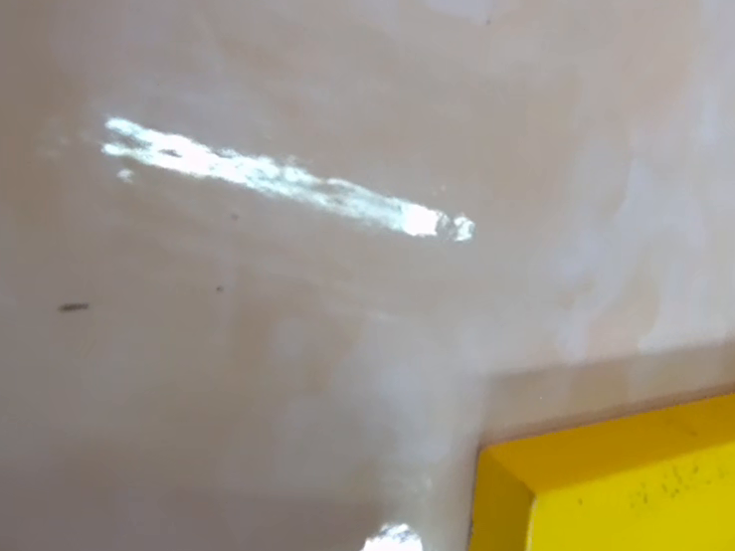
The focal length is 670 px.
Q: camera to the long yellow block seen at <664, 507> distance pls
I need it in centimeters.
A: The long yellow block seen at <664, 507> is at a depth of 11 centimeters.
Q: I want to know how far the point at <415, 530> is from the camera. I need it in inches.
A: In camera coordinates, the point at <415, 530> has a depth of 4 inches.
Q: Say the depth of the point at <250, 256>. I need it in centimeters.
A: The point at <250, 256> appears at a camera distance of 9 centimeters.
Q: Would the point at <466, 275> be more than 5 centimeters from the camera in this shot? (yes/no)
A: yes
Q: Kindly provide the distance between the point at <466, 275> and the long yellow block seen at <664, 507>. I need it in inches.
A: A straight line from the point at <466, 275> to the long yellow block seen at <664, 507> would be 2 inches long.
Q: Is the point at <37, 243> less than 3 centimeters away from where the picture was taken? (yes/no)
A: no
